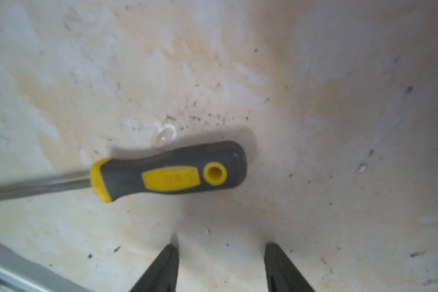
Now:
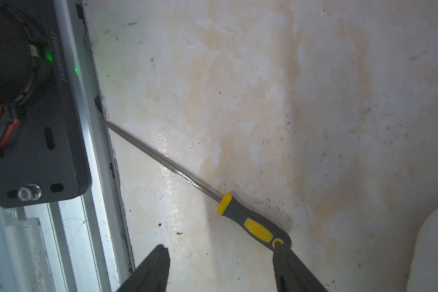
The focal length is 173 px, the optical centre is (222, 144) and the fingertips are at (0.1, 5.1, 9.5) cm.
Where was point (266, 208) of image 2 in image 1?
[179, 133]
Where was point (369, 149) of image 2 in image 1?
out of view
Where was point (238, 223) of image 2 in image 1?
[143, 191]
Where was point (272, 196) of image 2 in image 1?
[171, 107]
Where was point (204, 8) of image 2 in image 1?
out of view
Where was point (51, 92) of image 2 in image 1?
out of view
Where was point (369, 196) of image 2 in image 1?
out of view
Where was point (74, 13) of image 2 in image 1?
out of view
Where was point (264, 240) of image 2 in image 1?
[190, 185]
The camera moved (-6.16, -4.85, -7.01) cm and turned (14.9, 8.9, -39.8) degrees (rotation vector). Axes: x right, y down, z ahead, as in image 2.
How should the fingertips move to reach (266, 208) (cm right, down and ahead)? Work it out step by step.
In image 1: (179, 133)
Lens distortion: small
Corrected for the turn = (179, 133) rotated by (-14.9, -8.9, 39.8) degrees = (154, 140)
Parallax in x = 154 − 266 = -112 px
Pixels from centre = 154 − 222 = -68 px
Depth = (focal length × move right − pixels from centre × move ahead) ÷ parallax = (173 × (-6.16) − (-68) × (-7.01)) ÷ (-112) = (-1065.68 − 476.68) ÷ (-112) = -1542.36 ÷ (-112) = 13.8 cm
Right of the camera ≈ 3.5 cm
Down from the camera ≈ 4.7 cm
From the fingertips = (right, down, depth) − fingertips = (3.5, 4.7, 13.8) − (0.1, 5.1, 9.5) = (3.4, -0.4, 4.3) cm
Between the fingers? no
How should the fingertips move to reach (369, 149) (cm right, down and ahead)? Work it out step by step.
In image 1: out of view, so can't triangulate
Depth ≈ 13.2 cm
Right of the camera = (x − centre x) × depth ÷ focal length = (369 − 222) × 13.2 ÷ 173 = 11.2 cm
Down from the camera = (y − centre y) × depth ÷ focal length = (149 − 144) × 13.2 ÷ 173 = 0.4 cm
From the fingertips = (right, down, depth) − fingertips = (11.2, 0.4, 13.2) − (0.1, 5.1, 9.5) = (11.1, -4.7, 3.7) cm
Between the fingers? no
